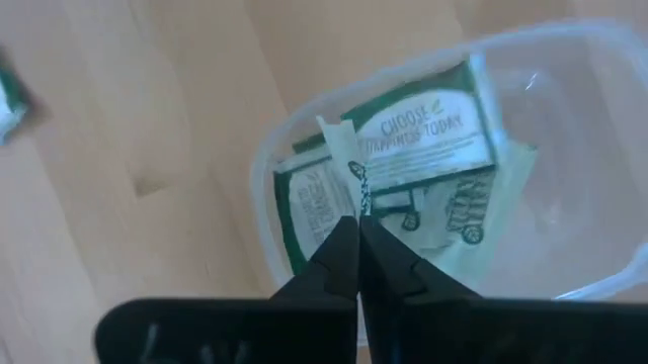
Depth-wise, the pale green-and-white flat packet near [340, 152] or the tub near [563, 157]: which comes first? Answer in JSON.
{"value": "pale green-and-white flat packet"}
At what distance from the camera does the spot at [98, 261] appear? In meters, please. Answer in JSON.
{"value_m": 0.187}
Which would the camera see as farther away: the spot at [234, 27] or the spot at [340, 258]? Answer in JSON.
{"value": "spot at [234, 27]"}
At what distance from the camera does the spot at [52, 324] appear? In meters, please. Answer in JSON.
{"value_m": 0.193}
